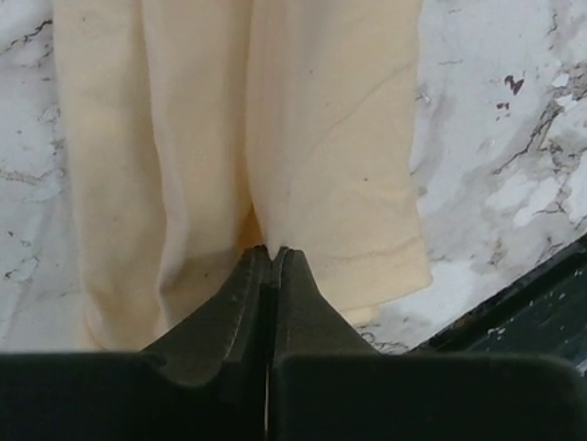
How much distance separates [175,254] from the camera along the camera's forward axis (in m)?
0.136

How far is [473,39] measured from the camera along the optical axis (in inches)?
7.11

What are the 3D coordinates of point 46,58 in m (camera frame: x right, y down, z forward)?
(-0.061, -0.040, 0.128)

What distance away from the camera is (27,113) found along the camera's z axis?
131 mm

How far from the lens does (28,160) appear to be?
0.136 metres

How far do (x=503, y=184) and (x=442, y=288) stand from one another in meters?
0.050

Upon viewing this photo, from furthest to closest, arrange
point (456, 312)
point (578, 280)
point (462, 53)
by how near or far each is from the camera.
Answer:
point (578, 280) > point (456, 312) > point (462, 53)

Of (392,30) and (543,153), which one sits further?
(543,153)

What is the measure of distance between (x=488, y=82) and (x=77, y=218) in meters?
0.148

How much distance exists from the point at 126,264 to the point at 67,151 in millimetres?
33

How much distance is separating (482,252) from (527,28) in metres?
0.092

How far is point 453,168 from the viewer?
200mm

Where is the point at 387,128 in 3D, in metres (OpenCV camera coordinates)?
(0.028, -0.027, 0.154)

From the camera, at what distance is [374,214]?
0.157m

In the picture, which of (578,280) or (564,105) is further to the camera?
(578,280)

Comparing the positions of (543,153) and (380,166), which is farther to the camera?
(543,153)

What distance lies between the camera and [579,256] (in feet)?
0.857

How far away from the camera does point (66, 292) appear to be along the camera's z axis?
0.154m

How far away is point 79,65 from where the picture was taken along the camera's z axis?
127 millimetres

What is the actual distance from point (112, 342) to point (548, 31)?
0.609ft

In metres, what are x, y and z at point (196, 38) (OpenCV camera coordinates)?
(-0.023, -0.042, 0.121)

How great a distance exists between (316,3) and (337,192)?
0.051 m

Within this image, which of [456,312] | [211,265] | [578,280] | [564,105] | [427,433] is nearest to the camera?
[427,433]
